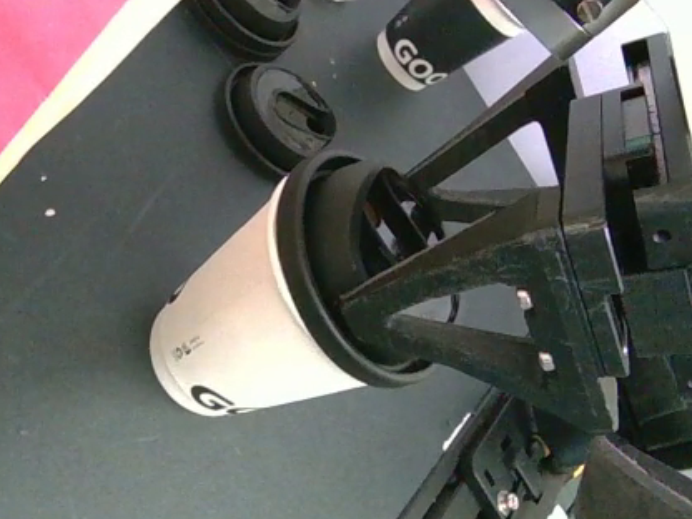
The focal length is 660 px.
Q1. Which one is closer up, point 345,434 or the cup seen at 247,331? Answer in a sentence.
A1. The nearer one is the cup seen at 247,331.

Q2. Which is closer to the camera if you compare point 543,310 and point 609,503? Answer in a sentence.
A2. That would be point 609,503.

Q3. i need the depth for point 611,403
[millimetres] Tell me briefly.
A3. Roughly 175 mm from the viewpoint.

